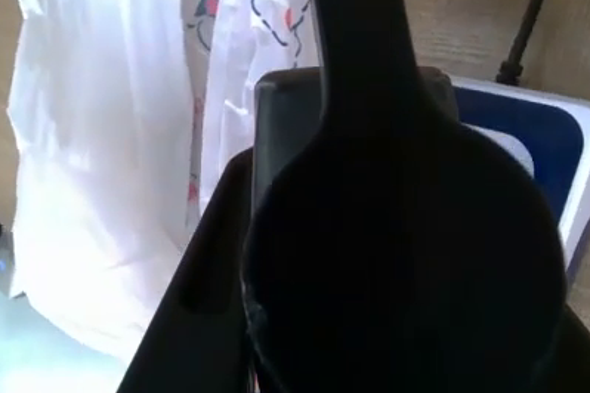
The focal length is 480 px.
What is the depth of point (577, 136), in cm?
15.1
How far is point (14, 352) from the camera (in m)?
2.328
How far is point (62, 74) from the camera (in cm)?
34.2
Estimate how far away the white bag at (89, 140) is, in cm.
33.3
